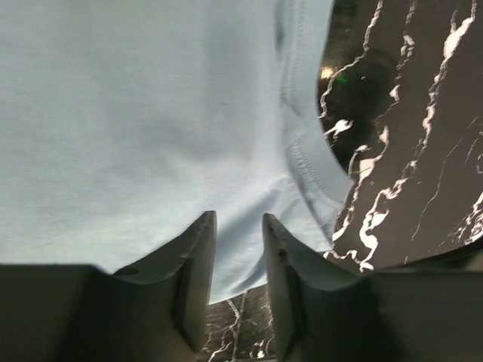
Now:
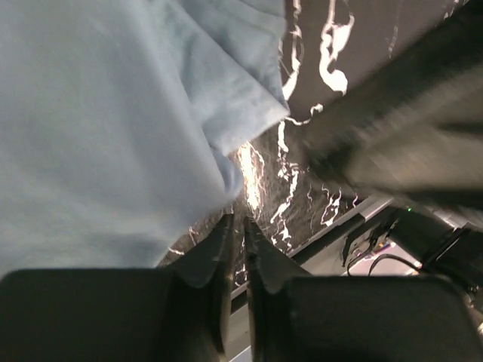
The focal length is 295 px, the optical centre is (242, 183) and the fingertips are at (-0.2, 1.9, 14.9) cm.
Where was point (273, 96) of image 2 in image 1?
[326, 236]
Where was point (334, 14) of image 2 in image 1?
[377, 206]
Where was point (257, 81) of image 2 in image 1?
[319, 227]
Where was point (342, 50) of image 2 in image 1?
[377, 225]
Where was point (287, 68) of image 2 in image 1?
[339, 224]
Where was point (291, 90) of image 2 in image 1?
[338, 236]
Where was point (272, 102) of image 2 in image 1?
[325, 239]
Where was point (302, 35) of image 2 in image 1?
[354, 210]
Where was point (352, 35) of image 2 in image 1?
[385, 219]
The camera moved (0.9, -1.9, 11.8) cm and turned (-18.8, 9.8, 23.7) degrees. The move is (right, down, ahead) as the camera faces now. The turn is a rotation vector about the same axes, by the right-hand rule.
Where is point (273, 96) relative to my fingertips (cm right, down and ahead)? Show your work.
In image 1: (326, 236)
Lens distortion: small, but there's too little parallax to triangulate reliably
Depth ≈ 14.4 cm
Right of the camera = (x − centre x) × depth / focal length = (273 − 242) × 14.4 / 295 = 1.5 cm
Down from the camera = (y − centre y) × depth / focal length = (96 − 183) × 14.4 / 295 = -4.2 cm
From the fingertips = (right, down, depth) − fingertips = (1.5, -4.2, 14.4) − (-0.2, 1.9, 14.9) = (1.7, -6.1, -0.5) cm
Would closing now pinch that exact spot? no
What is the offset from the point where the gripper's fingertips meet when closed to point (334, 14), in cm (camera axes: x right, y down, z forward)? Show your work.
In image 1: (377, 206)
Lens distortion: small
Without the rotation = (377, 206) rotated by (18.8, -9.8, -23.7) degrees = (305, 65)
Parallax in y = 65 − 14 = 51 px
Pixels from centre = 65 − 183 = -118 px
Depth = (focal length × move down − pixels from centre × move ahead) / parallax = (295 × (-1.9) − (-118) × 11.8) / 51 = (-560.5 − (-1392.4)) / 51 = 831.9 / 51 = 16.3 cm
Right of the camera ≈ 5.2 cm
Down from the camera ≈ -9.5 cm
From the fingertips = (right, down, depth) − fingertips = (5.2, -9.5, 16.3) − (-0.2, 1.9, 14.9) = (5.4, -11.4, 1.4) cm
Would closing now pinch that exact spot? no
